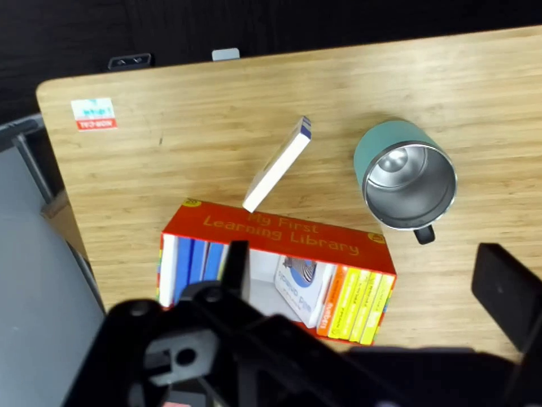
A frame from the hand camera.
Looking through the camera, the teal-green cylindrical thermocup at 405,175 is about 490 mm away.
Comparing the red rectangular book box at 293,233 with point 66,228, the nearer to the camera is the red rectangular book box at 293,233.
The camera is separated from point 370,39 by 1177 mm.
Point 412,239 is at a depth of 543 mm.
In camera coordinates, the thin white book at 278,164 has a depth of 424 mm.
The vector from the thin white book at 278,164 to the red rectangular book box at 293,233 has a length of 113 mm.
The distance between the lens and point 269,33 is 1200 mm.
The vector from the teal-green cylindrical thermocup at 405,175 to point 27,223 has a length of 1191 mm.
